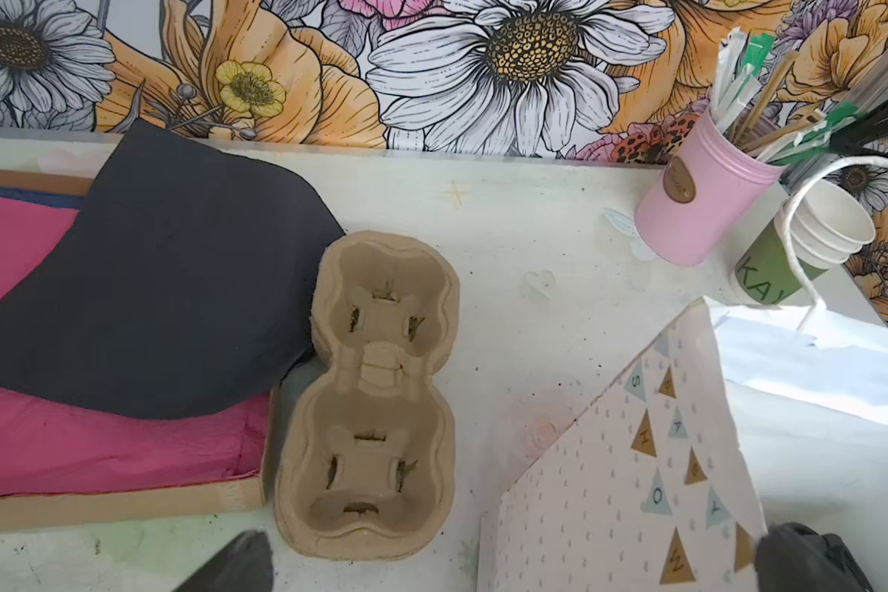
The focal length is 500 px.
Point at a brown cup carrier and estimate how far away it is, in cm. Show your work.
Position in the image: (372, 404)
Opposite edges: (352, 560), (406, 236)
Apparent size = sqrt((406 - 352)**2 + (560 - 236)**2) = 328 px
Physical size ~ 21.6 cm
Distance from the camera = focal length * physical size / apparent size = 500 * 21.6 / 328 = 32.9 cm
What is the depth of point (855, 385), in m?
0.233
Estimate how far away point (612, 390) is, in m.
0.223
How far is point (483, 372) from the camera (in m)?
0.443
